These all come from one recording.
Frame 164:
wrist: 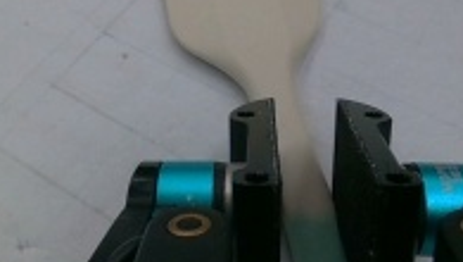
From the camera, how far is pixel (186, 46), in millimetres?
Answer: 131
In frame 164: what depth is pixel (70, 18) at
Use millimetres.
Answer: 139
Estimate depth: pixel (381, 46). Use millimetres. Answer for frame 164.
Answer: 131
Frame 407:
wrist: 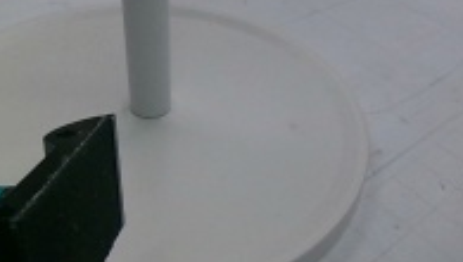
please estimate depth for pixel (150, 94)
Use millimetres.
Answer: 235
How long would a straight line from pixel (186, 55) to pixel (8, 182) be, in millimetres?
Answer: 120
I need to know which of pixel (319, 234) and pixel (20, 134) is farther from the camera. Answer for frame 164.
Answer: pixel (20, 134)
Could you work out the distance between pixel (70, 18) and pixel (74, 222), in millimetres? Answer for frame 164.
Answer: 58
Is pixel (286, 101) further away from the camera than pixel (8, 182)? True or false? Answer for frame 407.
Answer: True.
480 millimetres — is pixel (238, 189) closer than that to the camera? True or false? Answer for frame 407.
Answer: True.
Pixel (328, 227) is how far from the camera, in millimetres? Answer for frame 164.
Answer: 94
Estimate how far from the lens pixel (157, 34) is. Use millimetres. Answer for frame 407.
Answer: 217
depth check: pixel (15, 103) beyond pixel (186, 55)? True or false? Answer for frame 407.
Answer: False.
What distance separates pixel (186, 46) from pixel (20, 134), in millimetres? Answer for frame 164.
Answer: 44
